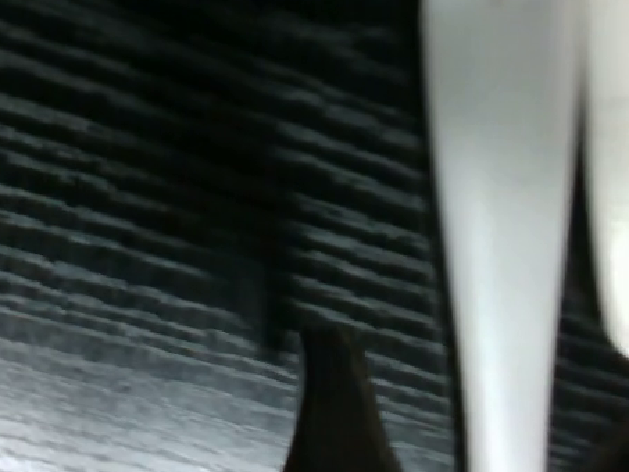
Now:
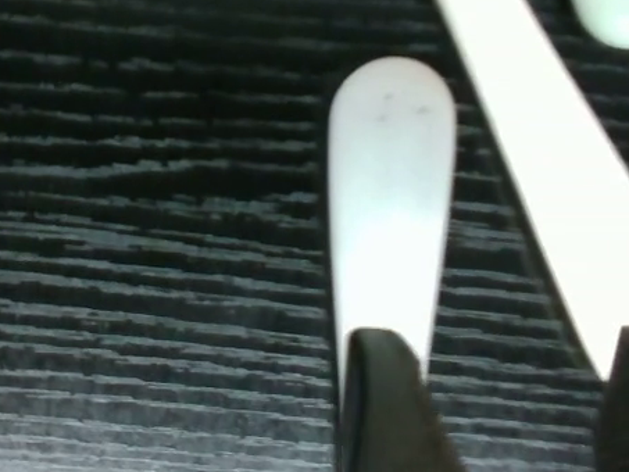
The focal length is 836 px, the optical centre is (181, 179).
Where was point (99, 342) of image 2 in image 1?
[92, 167]
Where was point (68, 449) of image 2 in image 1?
[27, 293]
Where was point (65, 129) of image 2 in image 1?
out of view
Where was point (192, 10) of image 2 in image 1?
out of view
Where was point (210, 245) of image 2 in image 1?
[257, 72]
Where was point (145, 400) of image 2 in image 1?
[134, 251]
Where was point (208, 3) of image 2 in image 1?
out of view
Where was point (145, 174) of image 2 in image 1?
out of view
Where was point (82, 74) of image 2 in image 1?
out of view
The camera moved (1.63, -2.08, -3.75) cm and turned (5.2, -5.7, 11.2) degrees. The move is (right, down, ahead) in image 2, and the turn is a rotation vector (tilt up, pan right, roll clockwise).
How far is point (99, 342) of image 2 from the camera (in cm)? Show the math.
In image 1: (92, 167)
Lens distortion: small
Without the rotation = (92, 167) rotated by (-5.2, 5.7, -11.2) degrees = (182, 252)
Disparity in y = 252 - 342 = -90 px
Pixels from centre = 252 - 179 = 73 px
Depth = (focal length × move down - pixels from centre × move ahead) / disparity = (836 × (-2.08) - 73 × (-3.75)) / (-90) = (-1738.88 - (-273.75)) / (-90) = -1465.13 / (-90) = 16.3 cm
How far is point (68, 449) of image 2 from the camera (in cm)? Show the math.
In image 1: (27, 293)
Lens distortion: small
Without the rotation = (27, 293) rotated by (-5.2, 5.7, -11.2) degrees = (142, 389)
Disparity in x = 142 - 68 = 74 px
Pixels from centre = 142 - 181 = -39 px
Depth = (focal length × move right - pixels from centre × move ahead) / disparity = (836 × 1.63 - (-39) × (-3.75)) / 74 = (1362.68 - 146.25) / 74 = 1216.43 / 74 = 16.4 cm
